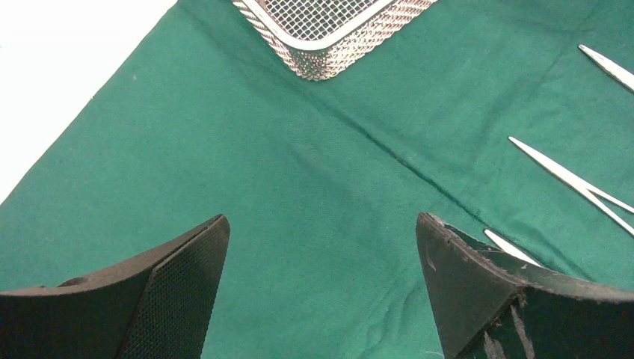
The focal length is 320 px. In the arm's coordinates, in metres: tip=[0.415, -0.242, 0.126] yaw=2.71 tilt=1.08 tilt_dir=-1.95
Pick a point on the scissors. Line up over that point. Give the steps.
Scissors: pixel (588, 191)
Spot straight below the gripper: (336, 232)
Error right in the picture ≈ 0.188 m
Error up in the picture ≈ 0.028 m
Picture right, in the arm's axes = (cos(yaw), sin(yaw)) = (cos(2.71), sin(2.71)) = (-0.908, 0.418)
Picture up, in the arm's axes = (-sin(yaw), cos(yaw)) = (-0.418, -0.908)
Move = error right * picture right + error up * picture up = 0.188 * (-0.908, 0.418) + 0.028 * (-0.418, -0.908) = (-0.182, 0.053) m
New position = tip + move = (0.415, -0.242) + (-0.182, 0.053) = (0.233, -0.189) m
Distance to move = sqrt((-0.182)^2 + 0.053^2) = 0.190 m
Lined up before moving (within 0.02 m)? 0.190 >= 0.02, so no
